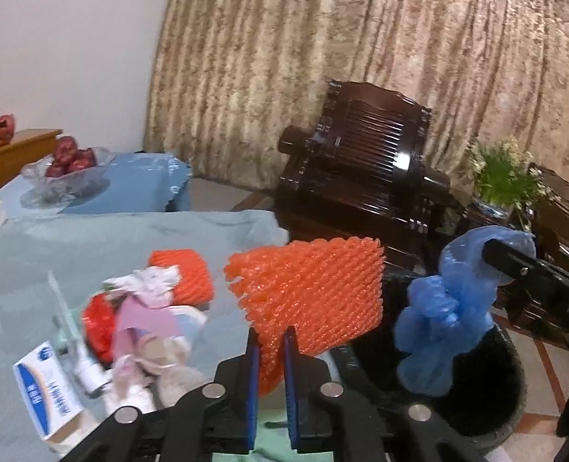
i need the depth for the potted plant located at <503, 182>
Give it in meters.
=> The depth is 1.206 meters.
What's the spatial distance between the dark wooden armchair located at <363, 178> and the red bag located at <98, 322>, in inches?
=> My estimate is 67.8 inches.
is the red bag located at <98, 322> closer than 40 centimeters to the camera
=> yes
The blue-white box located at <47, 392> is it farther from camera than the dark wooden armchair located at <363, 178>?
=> no
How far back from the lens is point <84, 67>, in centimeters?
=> I'd say 135.5 centimeters.
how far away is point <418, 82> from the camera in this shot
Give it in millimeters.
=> Its depth is about 1622 millimeters.
